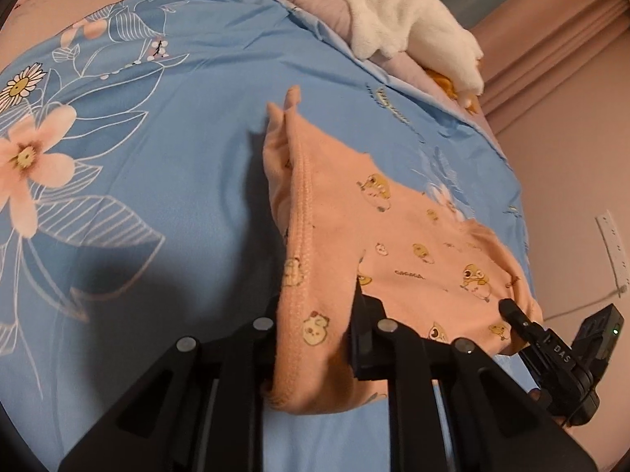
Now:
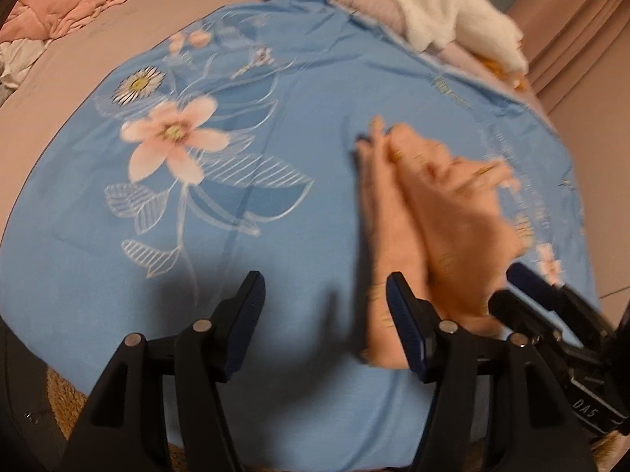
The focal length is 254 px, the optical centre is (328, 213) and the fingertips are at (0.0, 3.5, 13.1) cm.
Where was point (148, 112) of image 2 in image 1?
[9, 129]
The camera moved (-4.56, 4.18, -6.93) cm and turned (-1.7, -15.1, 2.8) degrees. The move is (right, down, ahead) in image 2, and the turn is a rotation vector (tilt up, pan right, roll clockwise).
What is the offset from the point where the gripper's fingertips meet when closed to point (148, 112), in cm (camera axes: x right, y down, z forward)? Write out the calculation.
Same point in image 1: (9, 129)
Lens distortion: too large to triangulate
Depth ≈ 18.1 cm
Right of the camera ≈ -17.1 cm
Down from the camera ≈ -9.6 cm
From the fingertips = (right, down, depth) - fingertips = (-17.1, -9.6, 18.1) - (0.0, 3.5, 13.1) = (-17.1, -13.1, 5.0) cm
Would the fingertips close on that exact spot? no
